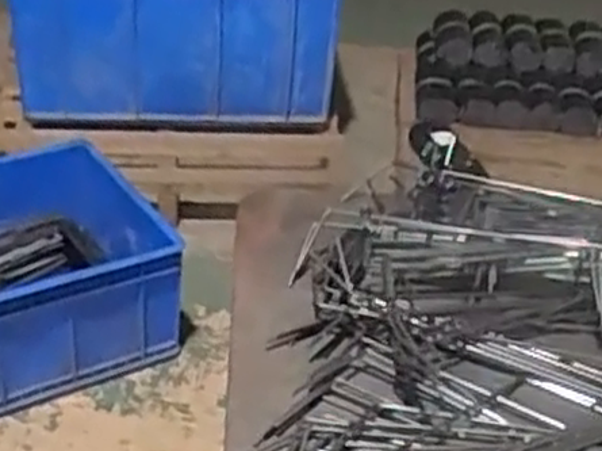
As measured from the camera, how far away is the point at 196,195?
6.732 feet

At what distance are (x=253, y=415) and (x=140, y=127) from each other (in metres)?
1.620

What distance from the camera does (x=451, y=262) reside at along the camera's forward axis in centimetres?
68.7

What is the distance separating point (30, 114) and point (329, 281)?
162.4 cm

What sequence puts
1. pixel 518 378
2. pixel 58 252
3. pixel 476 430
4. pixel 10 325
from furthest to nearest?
1. pixel 58 252
2. pixel 10 325
3. pixel 518 378
4. pixel 476 430

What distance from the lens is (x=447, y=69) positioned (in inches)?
89.92

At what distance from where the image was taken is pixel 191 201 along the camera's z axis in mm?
2056

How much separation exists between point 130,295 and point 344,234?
923 mm

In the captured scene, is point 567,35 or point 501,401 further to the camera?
point 567,35

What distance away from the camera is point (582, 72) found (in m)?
2.221

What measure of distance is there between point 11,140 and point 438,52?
101.1 cm

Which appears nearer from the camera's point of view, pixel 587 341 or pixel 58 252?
pixel 587 341

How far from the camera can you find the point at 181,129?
6.925ft

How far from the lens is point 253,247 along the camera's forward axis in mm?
715

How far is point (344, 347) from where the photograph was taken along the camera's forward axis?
24.91 inches

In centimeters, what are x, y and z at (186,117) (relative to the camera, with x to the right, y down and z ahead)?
(-24.6, -23.1, 211.0)

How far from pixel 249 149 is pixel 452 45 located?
22.73 inches

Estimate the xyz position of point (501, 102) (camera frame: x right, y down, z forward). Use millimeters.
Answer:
(451, -277, 2239)

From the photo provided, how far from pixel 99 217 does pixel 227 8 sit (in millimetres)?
545

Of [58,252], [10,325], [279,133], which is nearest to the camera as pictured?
[10,325]

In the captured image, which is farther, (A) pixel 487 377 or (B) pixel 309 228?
(B) pixel 309 228

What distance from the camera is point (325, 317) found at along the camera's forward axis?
2.141 feet

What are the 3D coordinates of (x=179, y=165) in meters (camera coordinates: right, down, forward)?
(-0.256, -0.125, 2.065)
